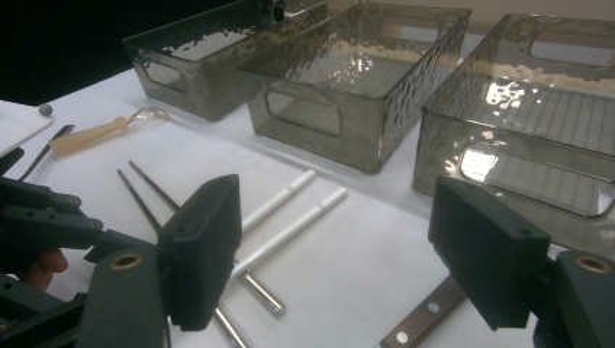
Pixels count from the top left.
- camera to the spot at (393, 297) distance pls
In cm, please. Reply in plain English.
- The spot at (393, 297) sits about 19.8 cm away.
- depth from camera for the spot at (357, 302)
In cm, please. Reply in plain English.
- Roughly 19.8 cm from the viewpoint.
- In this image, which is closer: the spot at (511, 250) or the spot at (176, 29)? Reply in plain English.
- The closer one is the spot at (511, 250).
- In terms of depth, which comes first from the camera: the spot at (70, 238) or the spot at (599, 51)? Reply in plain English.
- The spot at (70, 238) is in front.
